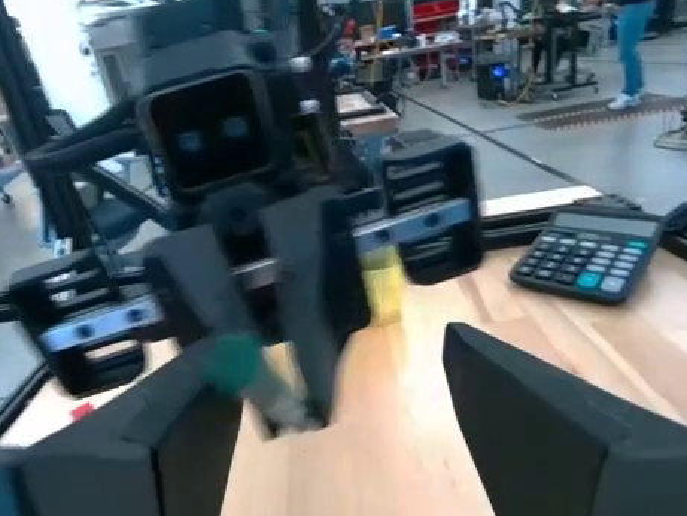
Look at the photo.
Prompt: Give the depth of point [131, 363] relative to the camera. Use metres. Roughly is fine. Number only.
Response: 0.19

Prompt: Point [531, 64] and point [567, 342]: which one is nearer to the camera?
Response: point [567, 342]

Prompt: Measure point [268, 64] to point [388, 348], straight line. Use metres. Roughly is fine. Number only.
Response: 0.34

Prompt: How far from the camera would you say point [367, 369] is in metres? Roughly is fine. Number only.
Response: 0.45

Prompt: So how far away from us is point [388, 348] in this picture in metres? Roughly is fine. Number only.
Response: 0.47

Prompt: Which sits further from the lens, point [268, 64] or point [268, 463]?
Response: point [268, 463]

